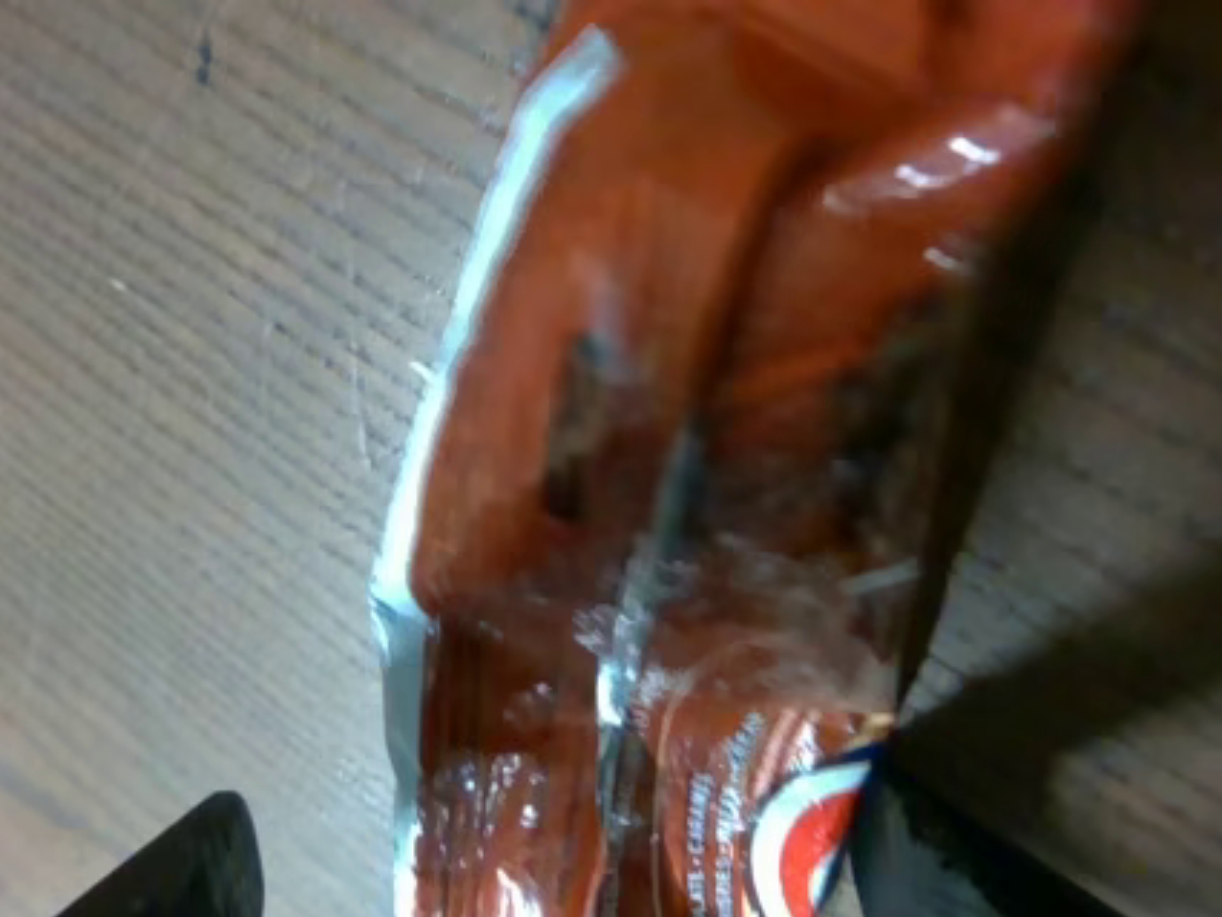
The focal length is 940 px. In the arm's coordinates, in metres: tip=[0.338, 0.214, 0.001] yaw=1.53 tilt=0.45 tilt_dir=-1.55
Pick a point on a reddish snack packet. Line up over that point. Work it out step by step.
Reddish snack packet: at (774, 156)
Where the gripper would land: (538, 856)
Gap right in the image ~ 0.016 m
Gap up in the image ~ 0.067 m
Image right, in the arm's axes = (cos(yaw), sin(yaw)) = (cos(1.53), sin(1.53)) = (0.041, 0.999)
Image up, in the arm's axes = (-sin(yaw), cos(yaw)) = (-0.999, 0.041)
Move = gap right * image right + gap up * image up = 0.016 * (0.041, 0.999) + 0.067 * (-0.999, 0.041) = (-0.066, 0.019) m
Goal = tip + move = (0.338, 0.214) + (-0.066, 0.019) = (0.272, 0.233) m
Length of the move = sqrt((-0.066)**2 + 0.019**2) = 0.069 m
Lined up before moving (within 0.02 m)? 0.069 >= 0.02, so no
